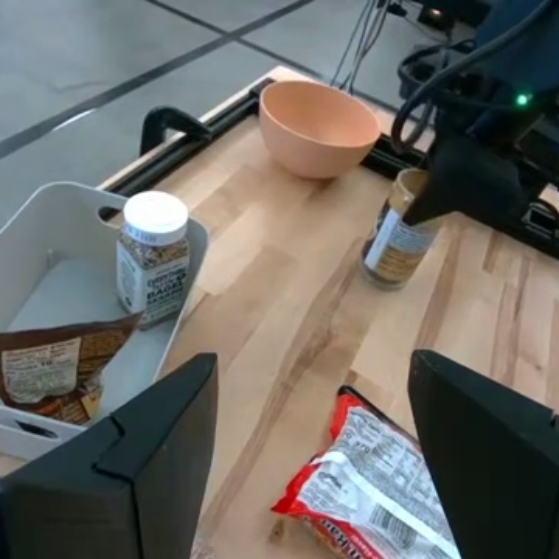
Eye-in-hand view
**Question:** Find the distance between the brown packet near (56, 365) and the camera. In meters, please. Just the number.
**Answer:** 0.282

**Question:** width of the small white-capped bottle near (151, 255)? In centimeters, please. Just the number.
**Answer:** 5.3

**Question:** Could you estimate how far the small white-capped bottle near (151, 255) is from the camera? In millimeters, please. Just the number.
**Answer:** 354

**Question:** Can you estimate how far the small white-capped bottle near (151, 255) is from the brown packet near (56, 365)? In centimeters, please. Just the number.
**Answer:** 10.4

